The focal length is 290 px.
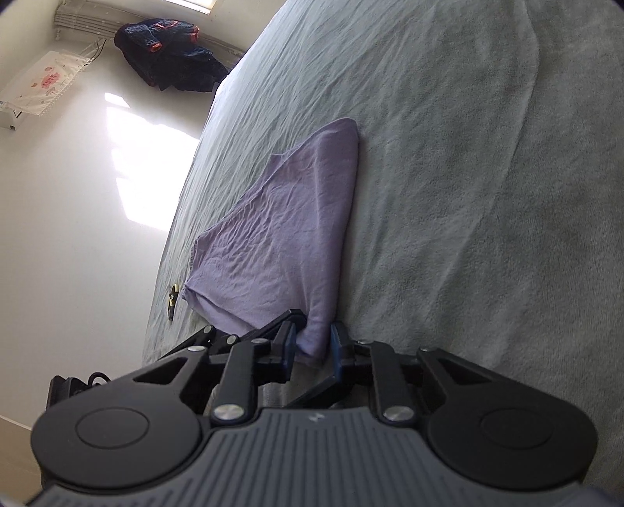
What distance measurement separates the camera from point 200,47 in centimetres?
185.9

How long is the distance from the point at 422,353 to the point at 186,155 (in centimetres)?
243.6

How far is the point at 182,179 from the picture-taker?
2023 millimetres

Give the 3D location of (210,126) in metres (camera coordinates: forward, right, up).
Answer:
(1.402, -0.575, 0.724)

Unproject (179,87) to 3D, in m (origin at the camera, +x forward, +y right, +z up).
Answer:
(2.009, -1.176, 1.499)

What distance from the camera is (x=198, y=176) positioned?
1.094 metres

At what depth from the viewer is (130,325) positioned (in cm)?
150.4

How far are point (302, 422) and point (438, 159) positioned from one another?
0.599 feet

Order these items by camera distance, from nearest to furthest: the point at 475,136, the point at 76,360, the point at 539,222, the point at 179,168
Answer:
1. the point at 539,222
2. the point at 475,136
3. the point at 76,360
4. the point at 179,168

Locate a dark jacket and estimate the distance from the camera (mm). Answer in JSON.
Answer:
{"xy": [172, 55], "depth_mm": 1777}

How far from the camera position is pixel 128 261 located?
160.4 centimetres

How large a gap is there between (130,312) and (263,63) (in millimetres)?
1568

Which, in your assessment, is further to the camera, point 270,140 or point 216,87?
point 216,87

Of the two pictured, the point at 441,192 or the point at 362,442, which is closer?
the point at 362,442

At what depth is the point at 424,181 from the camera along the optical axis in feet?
0.604

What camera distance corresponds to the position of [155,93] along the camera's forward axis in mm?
2015

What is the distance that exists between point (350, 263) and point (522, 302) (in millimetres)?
134

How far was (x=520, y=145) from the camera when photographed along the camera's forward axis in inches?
4.93
